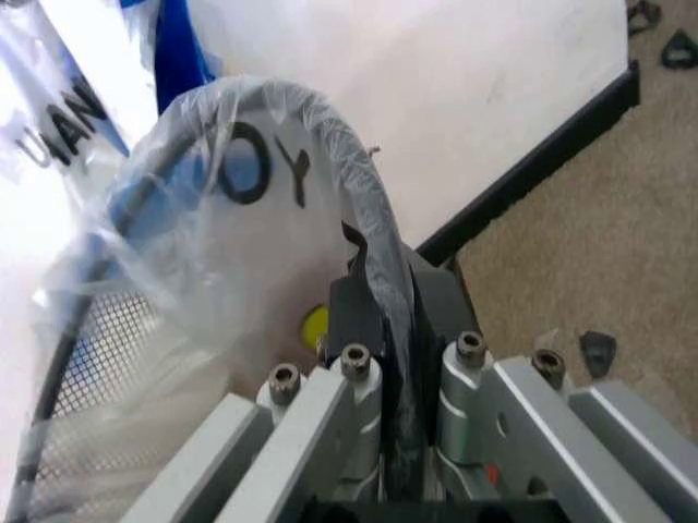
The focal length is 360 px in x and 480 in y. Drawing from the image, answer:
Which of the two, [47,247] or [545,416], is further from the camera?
[47,247]

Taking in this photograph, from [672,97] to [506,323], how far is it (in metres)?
0.330

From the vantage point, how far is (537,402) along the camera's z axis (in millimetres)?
69

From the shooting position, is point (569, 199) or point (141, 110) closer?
point (141, 110)

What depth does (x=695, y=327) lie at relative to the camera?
369mm

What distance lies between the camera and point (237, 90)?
0.500ft

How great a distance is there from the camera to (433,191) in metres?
0.512

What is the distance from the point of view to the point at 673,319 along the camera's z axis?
38.2cm

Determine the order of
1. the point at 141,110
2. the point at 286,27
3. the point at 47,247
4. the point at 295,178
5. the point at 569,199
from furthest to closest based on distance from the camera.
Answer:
1. the point at 569,199
2. the point at 47,247
3. the point at 286,27
4. the point at 141,110
5. the point at 295,178

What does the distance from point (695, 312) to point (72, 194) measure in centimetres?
66.6

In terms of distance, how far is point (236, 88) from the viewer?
0.152 meters

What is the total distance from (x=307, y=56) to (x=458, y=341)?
1.181 ft

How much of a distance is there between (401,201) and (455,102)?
0.119m

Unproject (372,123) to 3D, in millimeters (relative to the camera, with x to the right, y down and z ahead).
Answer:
(34, -132, 441)

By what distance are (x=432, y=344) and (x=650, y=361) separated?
424 mm

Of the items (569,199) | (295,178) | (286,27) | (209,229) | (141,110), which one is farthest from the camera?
(569,199)

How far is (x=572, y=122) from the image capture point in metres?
0.504

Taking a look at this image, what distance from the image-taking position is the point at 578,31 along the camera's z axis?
17.47 inches

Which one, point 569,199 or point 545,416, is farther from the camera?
point 569,199

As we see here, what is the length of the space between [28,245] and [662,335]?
2.387 ft

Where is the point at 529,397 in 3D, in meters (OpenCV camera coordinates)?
(0.037, 0.020, 0.070)

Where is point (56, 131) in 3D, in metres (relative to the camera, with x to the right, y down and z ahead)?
(-0.276, -0.096, 0.335)

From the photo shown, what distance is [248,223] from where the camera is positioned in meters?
0.173
